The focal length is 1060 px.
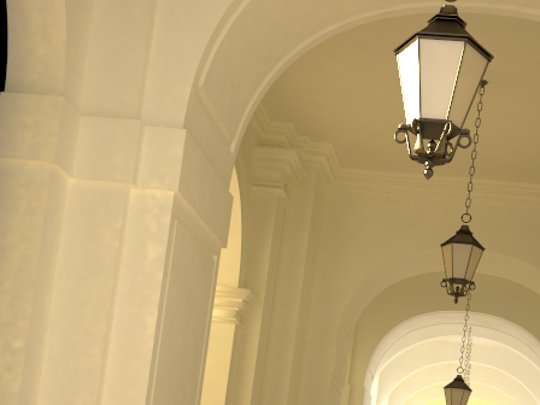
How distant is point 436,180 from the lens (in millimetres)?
15717

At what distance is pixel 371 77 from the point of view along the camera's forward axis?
12.8 m

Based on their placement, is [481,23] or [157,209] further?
[481,23]

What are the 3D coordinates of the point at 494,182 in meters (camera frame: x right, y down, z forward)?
(3.24, -0.28, 15.54)

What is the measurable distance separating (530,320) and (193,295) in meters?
12.8

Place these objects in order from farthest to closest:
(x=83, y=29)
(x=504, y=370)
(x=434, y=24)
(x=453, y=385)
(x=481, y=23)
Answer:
(x=504, y=370)
(x=453, y=385)
(x=481, y=23)
(x=83, y=29)
(x=434, y=24)

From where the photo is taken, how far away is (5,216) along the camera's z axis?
7.09m

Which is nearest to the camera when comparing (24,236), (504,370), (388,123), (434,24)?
(434,24)

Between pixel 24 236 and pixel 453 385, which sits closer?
pixel 24 236

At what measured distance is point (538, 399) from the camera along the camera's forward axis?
27.7 metres

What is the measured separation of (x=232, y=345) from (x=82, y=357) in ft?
21.7

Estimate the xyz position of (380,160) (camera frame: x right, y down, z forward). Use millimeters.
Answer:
(1570, -568, 15480)

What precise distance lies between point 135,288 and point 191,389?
3.97 ft

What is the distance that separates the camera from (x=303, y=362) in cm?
1537

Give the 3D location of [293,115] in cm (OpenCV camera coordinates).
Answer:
(31, -109, 1431)

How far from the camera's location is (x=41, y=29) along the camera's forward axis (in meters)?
7.33

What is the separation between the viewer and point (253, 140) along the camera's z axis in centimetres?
1434

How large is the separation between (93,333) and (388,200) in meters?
9.39

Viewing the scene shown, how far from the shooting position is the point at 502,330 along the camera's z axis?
2068cm

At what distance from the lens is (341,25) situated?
893 centimetres

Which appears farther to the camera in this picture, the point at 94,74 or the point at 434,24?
the point at 94,74

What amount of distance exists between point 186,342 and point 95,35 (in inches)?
85.9

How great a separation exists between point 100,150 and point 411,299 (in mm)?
13341
